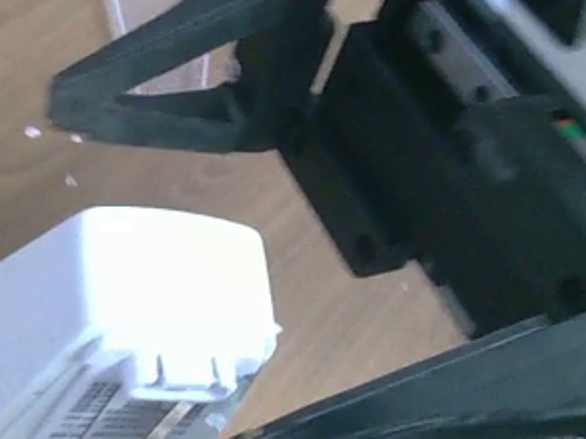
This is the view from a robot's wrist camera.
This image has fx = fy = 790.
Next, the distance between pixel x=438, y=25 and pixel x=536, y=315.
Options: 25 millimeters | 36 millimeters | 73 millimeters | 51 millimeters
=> 73 millimeters
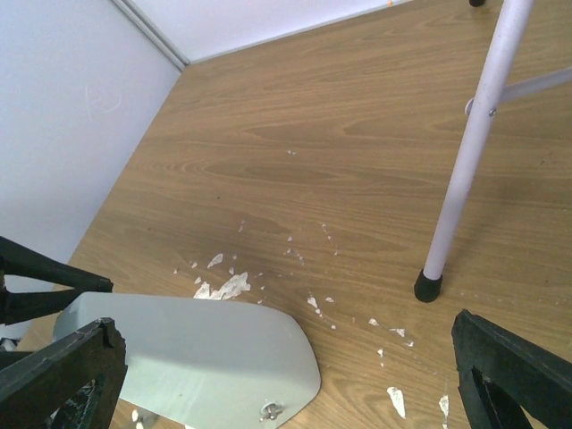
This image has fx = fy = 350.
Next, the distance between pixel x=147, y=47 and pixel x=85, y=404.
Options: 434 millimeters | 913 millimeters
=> 913 millimeters
